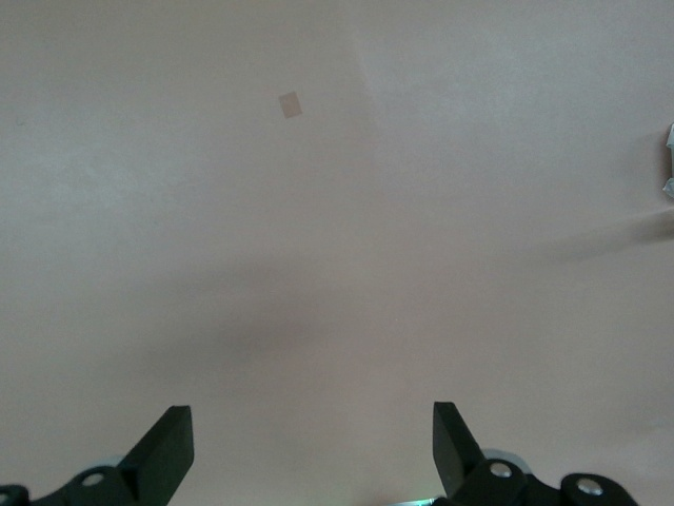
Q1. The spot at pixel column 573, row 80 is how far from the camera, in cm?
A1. About 51.4 centimetres

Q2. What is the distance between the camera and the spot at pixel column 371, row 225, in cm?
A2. About 55.9 centimetres

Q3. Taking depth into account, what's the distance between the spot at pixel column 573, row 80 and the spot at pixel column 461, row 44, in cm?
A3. About 15.0 centimetres

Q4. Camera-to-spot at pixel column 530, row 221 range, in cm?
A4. About 55.3 centimetres

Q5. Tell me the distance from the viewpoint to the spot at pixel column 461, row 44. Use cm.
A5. About 50.8 centimetres

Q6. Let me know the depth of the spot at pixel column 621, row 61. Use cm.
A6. About 50.8 centimetres

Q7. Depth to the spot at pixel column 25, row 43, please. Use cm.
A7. About 51.7 centimetres

